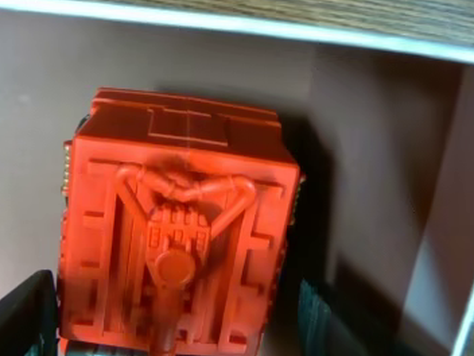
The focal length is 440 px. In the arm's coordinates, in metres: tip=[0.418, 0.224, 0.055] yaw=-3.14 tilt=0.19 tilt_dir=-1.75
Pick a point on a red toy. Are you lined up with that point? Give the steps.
Red toy: at (177, 215)
Going straight down, the gripper lands at: (185, 292)
Error right in the picture ~ -0.002 m
Error up in the picture ~ 0.021 m
Picture right, in the arm's axes = (cos(yaw), sin(yaw)) = (cos(-3.14), sin(-3.14)) = (-1.000, -0.002)
Picture up, in the arm's axes = (-sin(yaw), cos(yaw)) = (0.002, -1.000)
Move = error right * picture right + error up * picture up = -0.002 * (-1.000, -0.002) + 0.021 * (0.002, -1.000) = (0.002, -0.021) m
New position = tip + move = (0.418, 0.224) + (0.002, -0.021) = (0.420, 0.203) m
Distance to move = sqrt(0.002**2 + (-0.021)**2) = 0.021 m
Lined up (within 0.02 m)? 0.021 >= 0.02, so no
